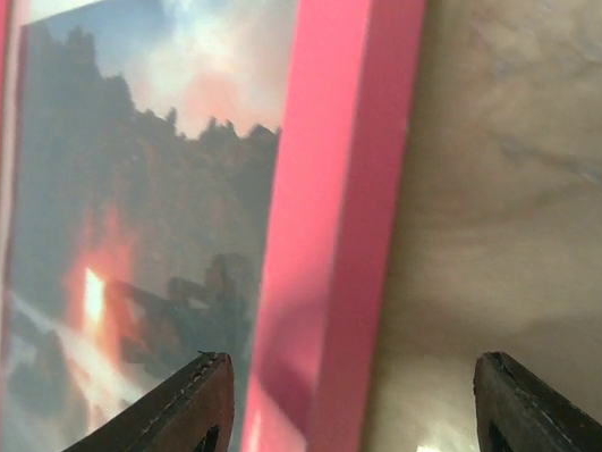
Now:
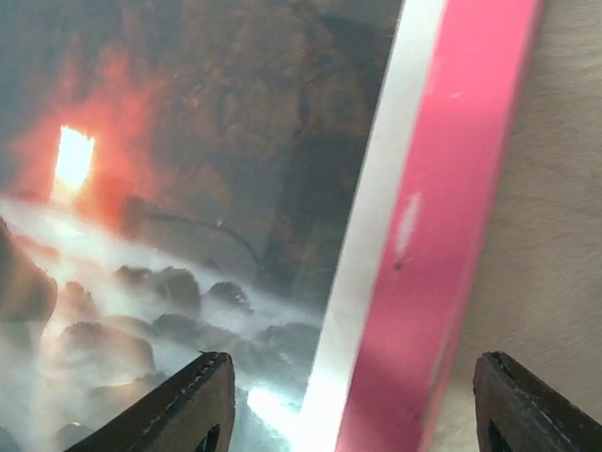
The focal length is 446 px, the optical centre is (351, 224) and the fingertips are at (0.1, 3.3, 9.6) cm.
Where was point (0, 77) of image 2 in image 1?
[54, 223]
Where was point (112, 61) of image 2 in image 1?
[109, 214]
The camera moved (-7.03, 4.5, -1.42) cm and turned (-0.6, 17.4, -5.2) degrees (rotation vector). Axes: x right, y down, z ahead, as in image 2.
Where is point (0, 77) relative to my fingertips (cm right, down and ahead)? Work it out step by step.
Match in image 1: (54, 223)
Lens distortion: small
With the camera's turn undone = (54, 223) rotated by (0.6, -17.4, 5.2) degrees = (-199, 174)
Shift in x = -199 - 0 = -199 px
Pixels from centre = -199 - 351 = -550 px
Depth = (focal length * move right - pixels from centre * move ahead) / shift = (446 * (-7.03) - (-550) * (-1.42)) / (-199) = (-3135.38 - 781) / (-199) = -3916.38 / (-199) = 19.7 cm
Right of the camera: about -15.8 cm
Down from the camera: about -6.6 cm
Offset = (right, down, depth) - fingertips = (-15.8, -6.6, 19.7) - (0.1, 3.3, 9.6) = (-15.9, -9.9, 10.1) cm
Between the fingers? no
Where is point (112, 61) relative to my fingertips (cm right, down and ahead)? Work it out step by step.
Match in image 1: (109, 214)
Lens distortion: small
With the camera's turn undone = (109, 214) rotated by (0.6, -17.4, 5.2) degrees = (-106, 171)
Shift in x = -106 - 112 = -218 px
Pixels from centre = -106 - 351 = -457 px
Depth = (focal length * move right - pixels from centre * move ahead) / shift = (446 * (-7.03) - (-457) * (-1.42)) / (-218) = (-3135.38 - 648.94) / (-218) = -3784.32 / (-218) = 17.4 cm
Right of the camera: about -9.5 cm
Down from the camera: about -6.4 cm
Offset = (right, down, depth) - fingertips = (-9.5, -6.4, 17.4) - (0.1, 3.3, 9.6) = (-9.6, -9.7, 7.8) cm
Between the fingers? no
